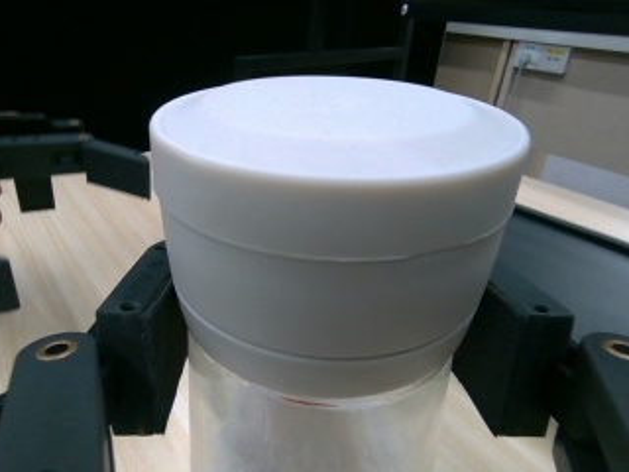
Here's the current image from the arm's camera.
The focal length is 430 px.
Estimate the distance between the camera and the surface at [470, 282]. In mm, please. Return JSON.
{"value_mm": 69}

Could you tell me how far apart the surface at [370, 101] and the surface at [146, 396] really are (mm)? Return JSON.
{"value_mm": 68}

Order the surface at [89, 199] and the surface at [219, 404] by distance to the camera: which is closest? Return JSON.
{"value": "surface at [219, 404]"}

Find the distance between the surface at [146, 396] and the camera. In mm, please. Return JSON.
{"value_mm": 73}

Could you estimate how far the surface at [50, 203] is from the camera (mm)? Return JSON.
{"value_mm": 222}

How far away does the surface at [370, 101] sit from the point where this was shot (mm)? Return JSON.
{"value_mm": 83}

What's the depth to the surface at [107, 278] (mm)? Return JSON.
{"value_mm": 278}

